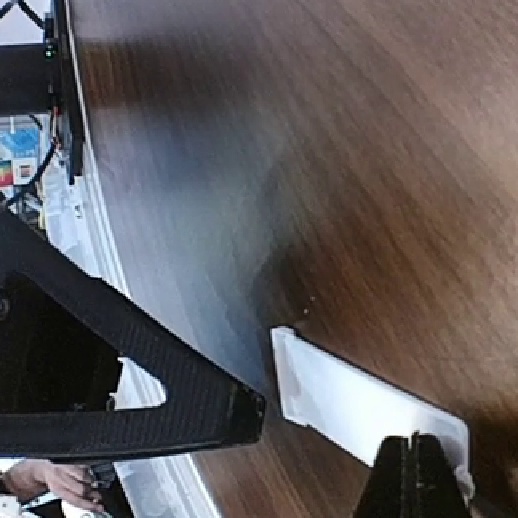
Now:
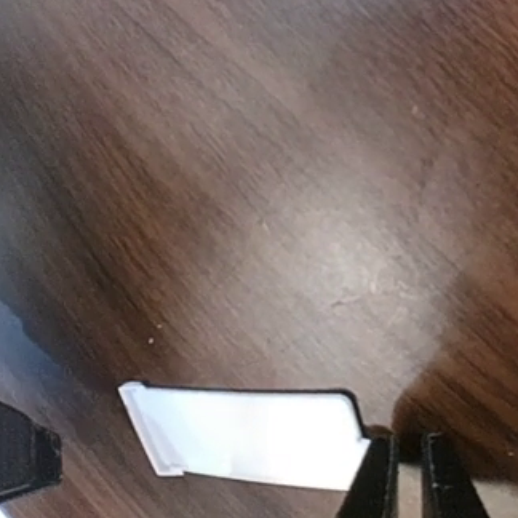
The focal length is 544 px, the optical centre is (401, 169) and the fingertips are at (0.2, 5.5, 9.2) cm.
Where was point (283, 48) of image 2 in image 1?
[418, 24]
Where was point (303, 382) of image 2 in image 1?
[419, 378]
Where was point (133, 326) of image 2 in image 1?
[294, 295]
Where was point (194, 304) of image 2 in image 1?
[340, 281]
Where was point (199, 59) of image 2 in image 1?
[350, 39]
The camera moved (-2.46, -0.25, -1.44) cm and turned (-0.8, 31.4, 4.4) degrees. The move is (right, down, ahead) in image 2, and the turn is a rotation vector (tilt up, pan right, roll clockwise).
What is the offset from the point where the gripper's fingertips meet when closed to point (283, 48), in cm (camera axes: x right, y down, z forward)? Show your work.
Same point in image 1: (418, 24)
Lens distortion: small
Without the rotation = (418, 24) rotated by (0.8, -31.4, -4.4) degrees = (77, 4)
Shift in x = 77 - 283 = -206 px
Pixels from centre = 77 - 401 = -324 px
Depth = (focal length * move right - pixels from centre * move ahead) / shift = (544 * (-2.46) - (-324) * (-1.44)) / (-206) = (-1338.24 - 466.56) / (-206) = -1804.8 / (-206) = 8.8 cm
Right of the camera = (x - centre x) * depth / focal length = (283 - 401) * 8.8 / 544 = -1.9 cm
Down from the camera = (y - centre y) * depth / focal length = (48 - 169) * 8.8 / 544 = -2.0 cm
Offset = (right, down, depth) - fingertips = (-1.9, -2.0, 8.8) - (0.2, 5.5, 9.2) = (-2.1, -7.5, -0.4) cm
Would the fingertips close on that exact spot? no
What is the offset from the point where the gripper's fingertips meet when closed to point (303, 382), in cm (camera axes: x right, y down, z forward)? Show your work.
Same point in image 1: (419, 378)
Lens distortion: large, but it has little effect on this depth
Without the rotation = (419, 378) rotated by (0.8, -31.4, -4.4) degrees = (114, 408)
Shift in x = 114 - 303 = -189 px
Pixels from centre = 114 - 401 = -287 px
Depth = (focal length * move right - pixels from centre * move ahead) / shift = (544 * (-2.46) - (-287) * (-1.44)) / (-189) = (-1338.24 - 413.28) / (-189) = -1751.52 / (-189) = 9.3 cm
Right of the camera: about -1.8 cm
Down from the camera: about 3.9 cm
Offset = (right, down, depth) - fingertips = (-1.8, 3.9, 9.3) - (0.2, 5.5, 9.2) = (-2.0, -1.6, 0.1) cm
Would the fingertips close on that exact spot? maybe
